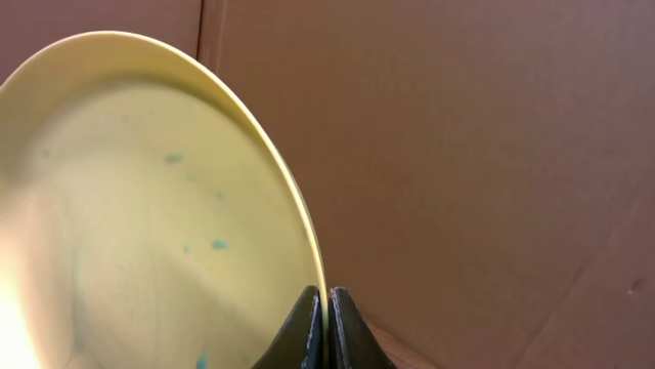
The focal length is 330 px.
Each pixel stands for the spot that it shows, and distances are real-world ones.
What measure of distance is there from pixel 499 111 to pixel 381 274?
0.277 metres

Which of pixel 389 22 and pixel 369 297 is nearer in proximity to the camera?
pixel 389 22

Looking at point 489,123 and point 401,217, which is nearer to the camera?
point 489,123

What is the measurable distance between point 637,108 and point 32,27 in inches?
29.72

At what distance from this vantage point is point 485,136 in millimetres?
388

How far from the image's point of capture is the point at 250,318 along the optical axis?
0.121 meters

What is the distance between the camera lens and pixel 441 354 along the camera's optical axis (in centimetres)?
46.6

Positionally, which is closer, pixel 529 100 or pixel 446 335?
pixel 529 100

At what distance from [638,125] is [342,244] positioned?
38.1 centimetres

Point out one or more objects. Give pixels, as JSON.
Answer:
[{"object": "yellow-green plate", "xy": [155, 206]}]

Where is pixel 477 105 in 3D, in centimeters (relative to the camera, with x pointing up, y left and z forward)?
(9.1, -17.9, 38.8)

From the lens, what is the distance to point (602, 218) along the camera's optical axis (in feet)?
1.108

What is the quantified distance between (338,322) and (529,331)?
43.1cm

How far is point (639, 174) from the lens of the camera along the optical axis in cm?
31.7

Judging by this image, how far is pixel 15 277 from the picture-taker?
0.156m

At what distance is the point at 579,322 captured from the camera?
36.3 cm

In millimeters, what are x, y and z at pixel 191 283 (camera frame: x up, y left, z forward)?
(-39, 52, 129)

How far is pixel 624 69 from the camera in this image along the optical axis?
1.023 feet
